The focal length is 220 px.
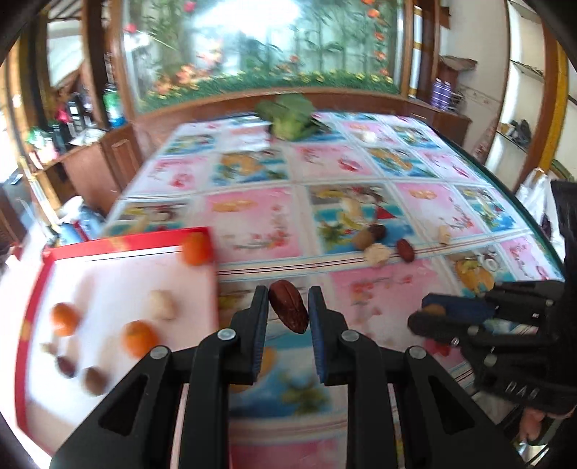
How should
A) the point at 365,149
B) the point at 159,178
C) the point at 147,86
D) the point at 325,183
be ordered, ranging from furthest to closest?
the point at 147,86 > the point at 365,149 > the point at 159,178 > the point at 325,183

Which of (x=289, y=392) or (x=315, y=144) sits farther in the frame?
(x=315, y=144)

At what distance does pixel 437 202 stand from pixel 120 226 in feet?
1.576

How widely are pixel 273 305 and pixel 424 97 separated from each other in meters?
1.812

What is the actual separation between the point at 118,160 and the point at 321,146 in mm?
1328

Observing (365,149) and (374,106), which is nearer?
(365,149)

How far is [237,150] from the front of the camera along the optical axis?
41.7 centimetres

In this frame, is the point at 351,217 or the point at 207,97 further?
the point at 207,97

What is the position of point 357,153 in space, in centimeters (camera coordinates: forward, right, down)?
(40.2, 13.4, -15.9)

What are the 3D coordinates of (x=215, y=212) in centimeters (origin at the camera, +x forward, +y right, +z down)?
(28.1, -9.5, -2.8)

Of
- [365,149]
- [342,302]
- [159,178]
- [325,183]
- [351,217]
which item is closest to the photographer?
[342,302]

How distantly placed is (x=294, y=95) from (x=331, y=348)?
18.45 inches

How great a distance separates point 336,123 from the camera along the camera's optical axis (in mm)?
523

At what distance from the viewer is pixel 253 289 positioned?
0.200m

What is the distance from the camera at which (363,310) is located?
0.182 metres

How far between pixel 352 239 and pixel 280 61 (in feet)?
4.234

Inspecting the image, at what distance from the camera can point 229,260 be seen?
22.5cm

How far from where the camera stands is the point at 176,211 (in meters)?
0.285

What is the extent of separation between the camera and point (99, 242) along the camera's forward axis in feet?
0.635

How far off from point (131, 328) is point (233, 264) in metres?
0.119

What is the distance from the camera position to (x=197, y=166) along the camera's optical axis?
0.379 meters

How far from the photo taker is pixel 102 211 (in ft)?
3.966

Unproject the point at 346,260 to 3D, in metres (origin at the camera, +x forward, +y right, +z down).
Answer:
(0.222, 0.059, 0.027)
